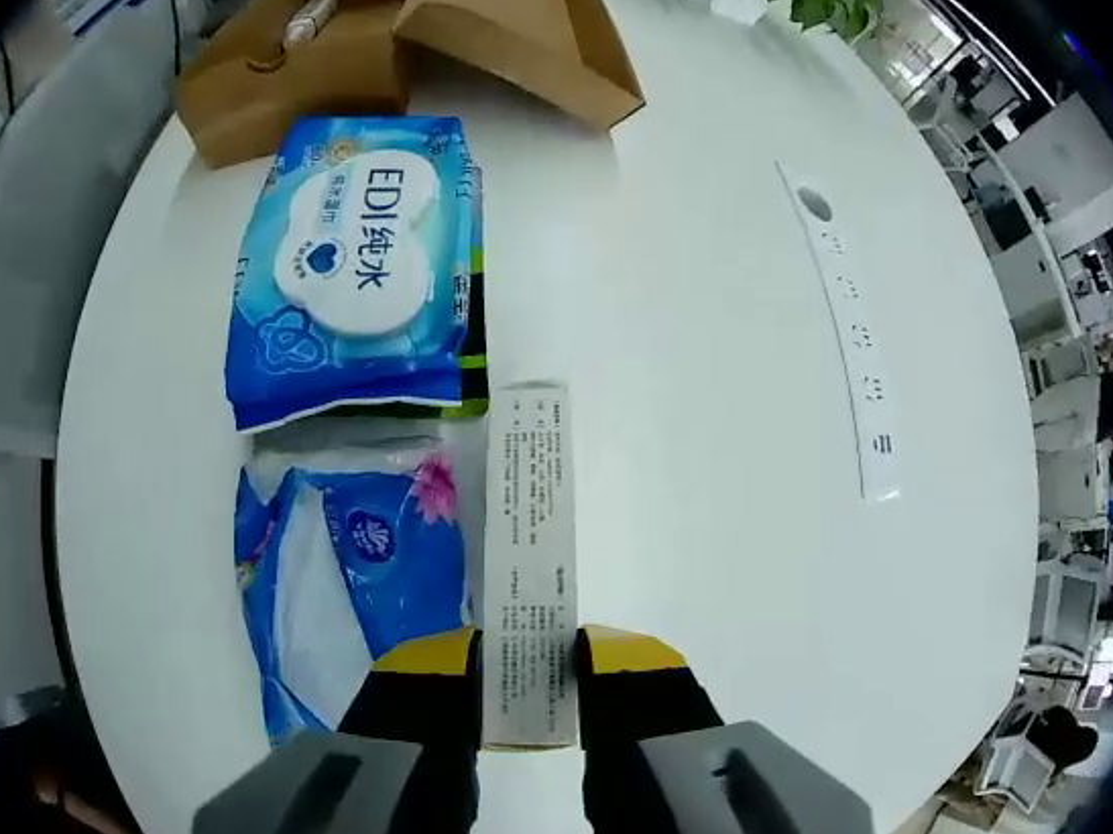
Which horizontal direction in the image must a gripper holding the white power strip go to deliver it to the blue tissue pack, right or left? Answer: left
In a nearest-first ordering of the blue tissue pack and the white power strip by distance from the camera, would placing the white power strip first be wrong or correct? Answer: wrong
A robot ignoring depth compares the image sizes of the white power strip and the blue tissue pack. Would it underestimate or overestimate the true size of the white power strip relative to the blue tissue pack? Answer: underestimate
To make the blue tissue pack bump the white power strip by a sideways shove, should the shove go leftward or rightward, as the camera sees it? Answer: rightward
